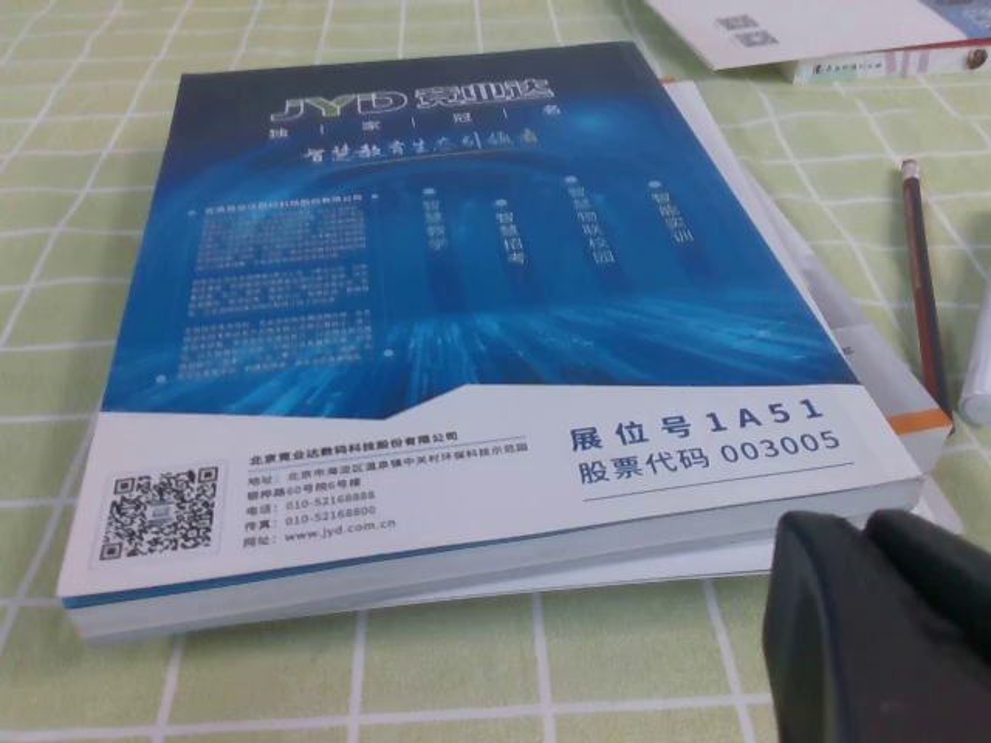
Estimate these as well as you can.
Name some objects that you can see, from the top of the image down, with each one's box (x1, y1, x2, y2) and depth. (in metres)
white book: [780, 39, 991, 84], 0.511 m
blue and white book: [59, 43, 921, 638], 0.290 m
dark pencil: [903, 159, 952, 421], 0.323 m
white cylindrical object: [960, 283, 991, 426], 0.306 m

